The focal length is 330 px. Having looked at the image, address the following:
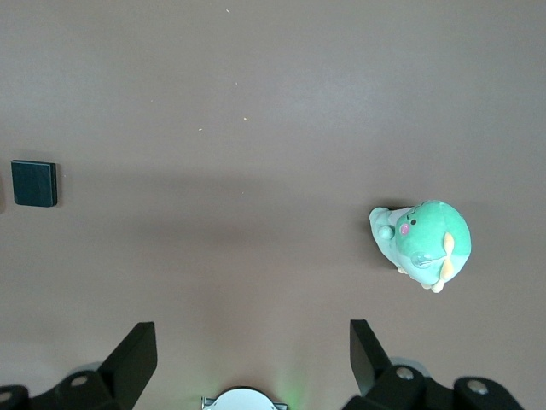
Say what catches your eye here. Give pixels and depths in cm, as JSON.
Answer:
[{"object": "plush toy", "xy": [423, 243], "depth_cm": 45.4}]

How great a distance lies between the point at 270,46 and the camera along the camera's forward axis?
55.5 centimetres

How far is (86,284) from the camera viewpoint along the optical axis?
0.666 m

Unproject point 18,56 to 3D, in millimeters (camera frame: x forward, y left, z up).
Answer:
(570, 447, 260)

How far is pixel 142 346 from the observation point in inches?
5.30

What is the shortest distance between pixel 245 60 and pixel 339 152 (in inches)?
8.95

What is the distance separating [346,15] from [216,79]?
0.241m

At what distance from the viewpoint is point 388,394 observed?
9.4 centimetres

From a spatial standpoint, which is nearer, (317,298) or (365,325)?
(365,325)

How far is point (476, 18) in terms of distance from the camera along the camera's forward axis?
0.536m

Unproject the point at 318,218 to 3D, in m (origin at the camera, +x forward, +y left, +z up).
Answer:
(0.621, -0.082, -0.022)

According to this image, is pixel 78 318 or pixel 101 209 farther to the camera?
pixel 78 318

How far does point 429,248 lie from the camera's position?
450mm

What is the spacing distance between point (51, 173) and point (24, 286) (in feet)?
0.842

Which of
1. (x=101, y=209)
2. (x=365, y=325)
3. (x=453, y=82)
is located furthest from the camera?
(x=101, y=209)

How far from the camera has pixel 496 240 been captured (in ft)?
2.040

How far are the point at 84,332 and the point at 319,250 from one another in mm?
524

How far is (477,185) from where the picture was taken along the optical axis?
600mm
